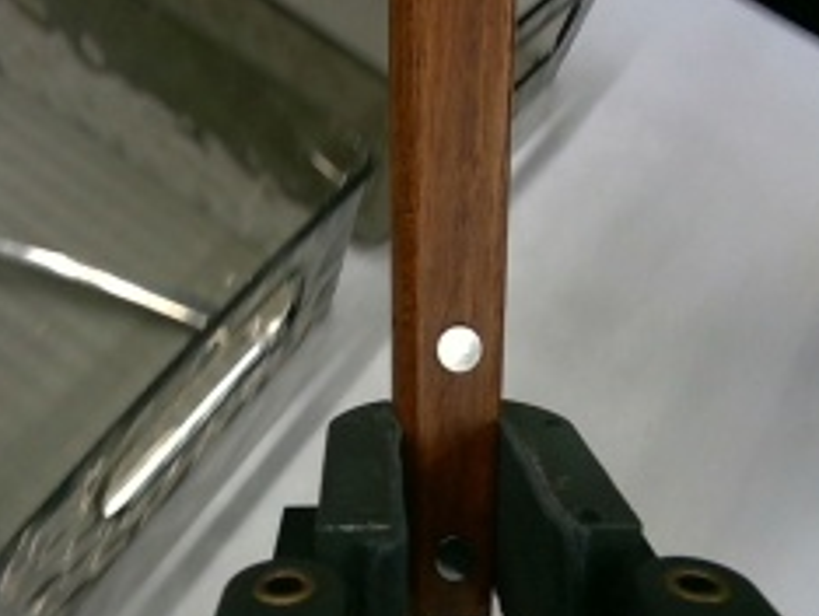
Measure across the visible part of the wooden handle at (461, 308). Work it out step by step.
True span ≈ 1.2 cm
Endpoints: (393, 308), (502, 308)
Apparent span = 502 - 393 = 109 px
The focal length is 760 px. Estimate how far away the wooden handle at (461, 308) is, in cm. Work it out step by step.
Distance from the camera = focal length · true span / apparent span = 760 · 1.2 / 109 = 8.4 cm
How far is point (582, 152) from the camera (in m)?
0.34
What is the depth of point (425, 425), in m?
0.09
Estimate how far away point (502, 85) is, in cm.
8.0
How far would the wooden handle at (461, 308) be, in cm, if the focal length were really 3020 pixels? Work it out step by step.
Distance from the camera = focal length · true span / apparent span = 3020 · 1.2 / 109 = 33.2 cm
